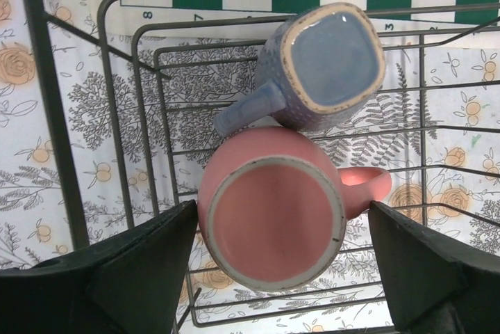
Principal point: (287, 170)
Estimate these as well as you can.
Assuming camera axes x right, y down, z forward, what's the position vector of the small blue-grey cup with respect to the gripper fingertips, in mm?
6, -58, -19
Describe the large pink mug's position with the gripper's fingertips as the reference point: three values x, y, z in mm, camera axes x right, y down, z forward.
-1, -6, -24
